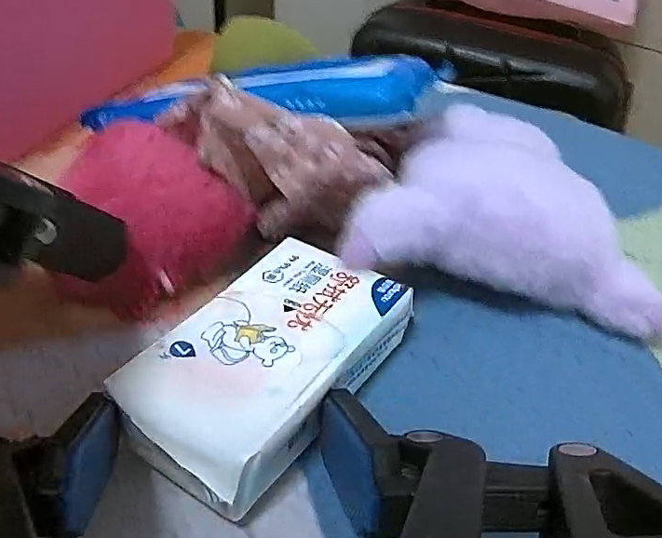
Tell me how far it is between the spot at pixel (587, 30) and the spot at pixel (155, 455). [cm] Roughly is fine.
about 86 cm
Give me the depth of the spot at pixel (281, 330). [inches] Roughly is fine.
about 6 in
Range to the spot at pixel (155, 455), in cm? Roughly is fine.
about 14 cm
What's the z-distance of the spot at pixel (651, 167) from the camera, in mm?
about 310 mm
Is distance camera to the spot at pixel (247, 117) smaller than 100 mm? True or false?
false
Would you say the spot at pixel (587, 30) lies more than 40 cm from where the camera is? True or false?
true
